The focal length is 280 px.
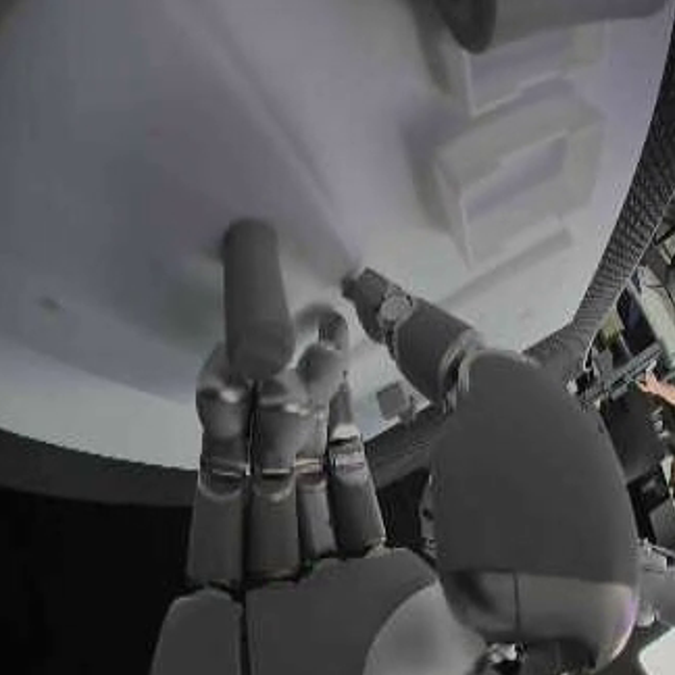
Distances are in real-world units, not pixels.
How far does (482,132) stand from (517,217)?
39 mm

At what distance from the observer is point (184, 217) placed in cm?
7.6

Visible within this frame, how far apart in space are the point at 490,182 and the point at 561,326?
0.229 meters

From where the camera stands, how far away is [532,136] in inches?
2.96

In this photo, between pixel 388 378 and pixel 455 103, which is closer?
pixel 455 103

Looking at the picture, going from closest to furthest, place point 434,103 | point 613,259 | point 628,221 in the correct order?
point 434,103
point 628,221
point 613,259

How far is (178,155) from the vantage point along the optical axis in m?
0.065

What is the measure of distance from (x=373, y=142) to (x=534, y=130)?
0.188ft

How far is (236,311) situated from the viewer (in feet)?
0.222

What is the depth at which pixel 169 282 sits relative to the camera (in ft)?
0.289

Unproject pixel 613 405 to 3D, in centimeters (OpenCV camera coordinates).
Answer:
(129.9, 21.1, 89.4)

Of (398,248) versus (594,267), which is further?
(594,267)

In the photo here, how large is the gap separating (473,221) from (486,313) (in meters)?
0.073

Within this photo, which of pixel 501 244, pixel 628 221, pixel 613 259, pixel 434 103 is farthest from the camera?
pixel 613 259

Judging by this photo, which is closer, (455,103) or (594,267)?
(455,103)

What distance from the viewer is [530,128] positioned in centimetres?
7.6

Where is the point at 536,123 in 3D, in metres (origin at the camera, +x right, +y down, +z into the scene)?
(0.067, -0.066, 0.076)

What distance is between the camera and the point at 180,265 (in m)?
0.085

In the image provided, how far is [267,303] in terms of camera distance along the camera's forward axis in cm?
6.9

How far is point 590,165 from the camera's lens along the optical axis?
7.9cm

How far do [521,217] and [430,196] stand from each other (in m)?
0.043

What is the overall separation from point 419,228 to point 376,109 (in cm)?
4.9

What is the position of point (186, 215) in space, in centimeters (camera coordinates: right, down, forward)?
(-4.4, -2.9, 7.5)
